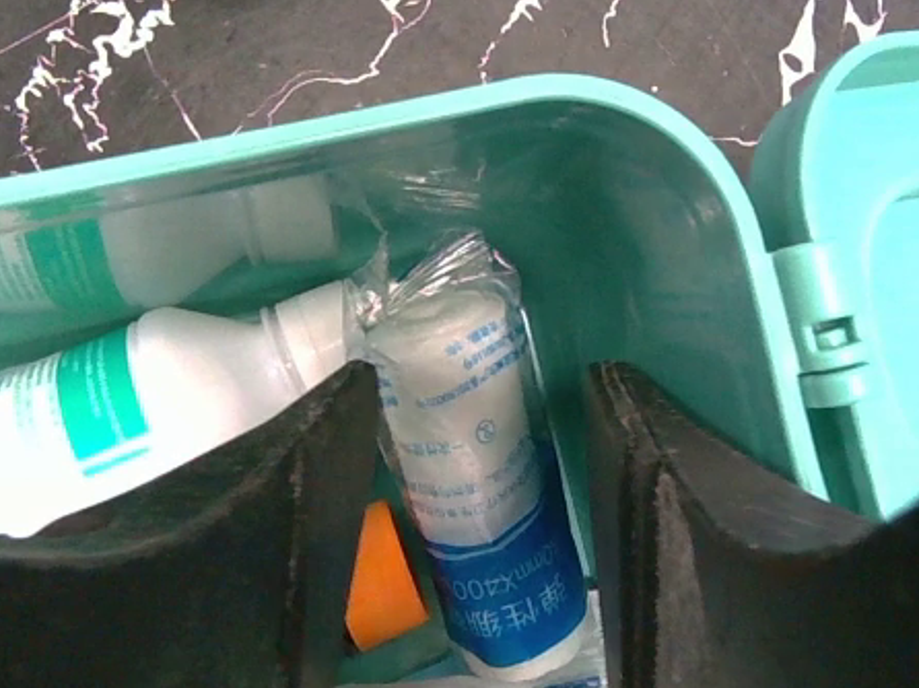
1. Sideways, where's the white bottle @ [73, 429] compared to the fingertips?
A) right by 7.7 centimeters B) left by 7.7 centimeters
B
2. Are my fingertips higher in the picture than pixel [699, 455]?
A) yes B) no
A
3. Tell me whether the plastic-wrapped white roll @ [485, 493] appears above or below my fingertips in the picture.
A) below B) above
A
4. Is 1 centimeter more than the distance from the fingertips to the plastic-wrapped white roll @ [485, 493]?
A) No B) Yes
A
